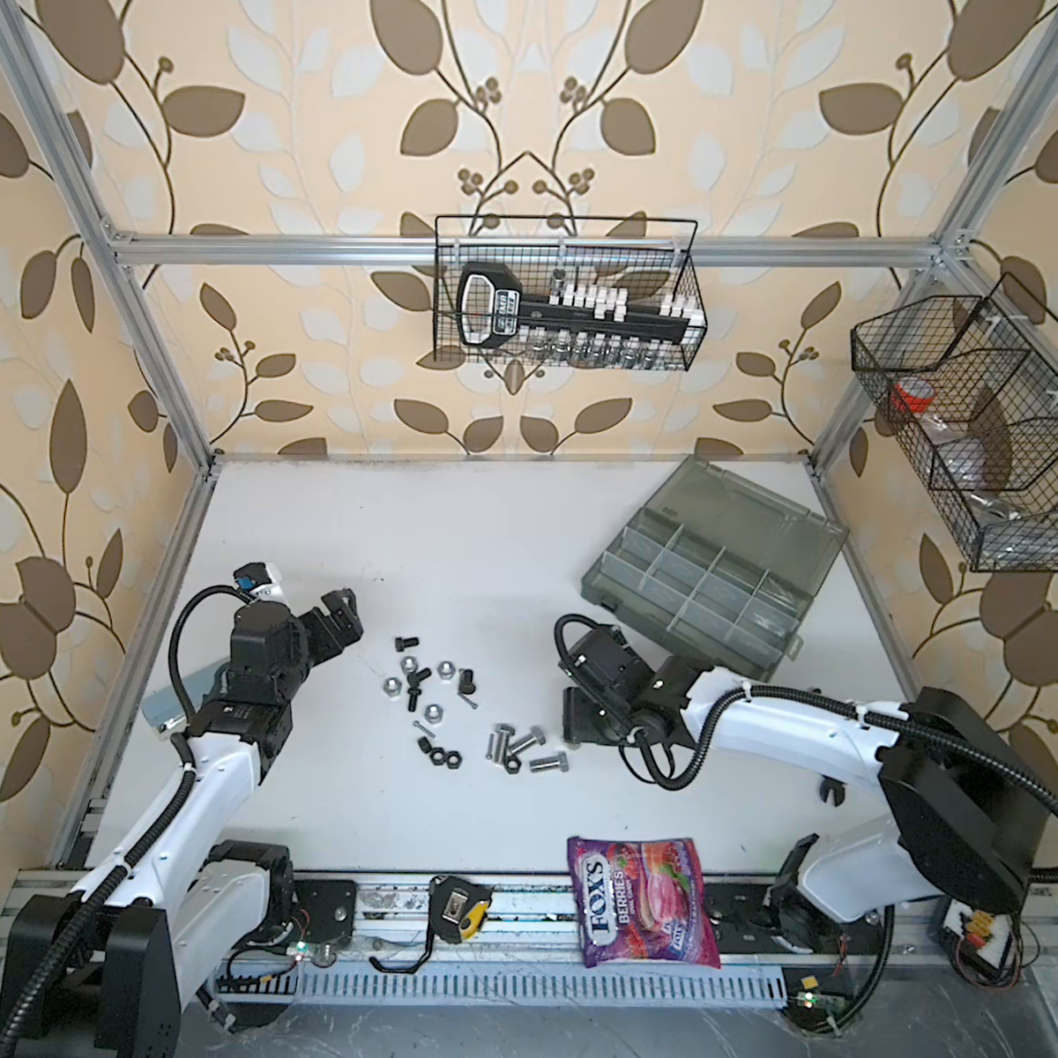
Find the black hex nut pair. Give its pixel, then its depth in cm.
(438, 756), 87.5 cm
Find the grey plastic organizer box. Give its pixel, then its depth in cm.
(718, 565), 105.9 cm
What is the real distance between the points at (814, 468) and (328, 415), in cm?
92.3
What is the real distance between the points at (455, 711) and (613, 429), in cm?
60.7
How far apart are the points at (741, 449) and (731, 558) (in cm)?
29.7
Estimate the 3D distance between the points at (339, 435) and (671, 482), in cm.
62.0
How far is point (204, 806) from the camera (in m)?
0.52
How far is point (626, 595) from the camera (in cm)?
103.5
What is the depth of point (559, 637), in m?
0.72
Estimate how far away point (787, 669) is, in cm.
91.7
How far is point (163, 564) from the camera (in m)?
1.14
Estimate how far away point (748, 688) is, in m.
0.56
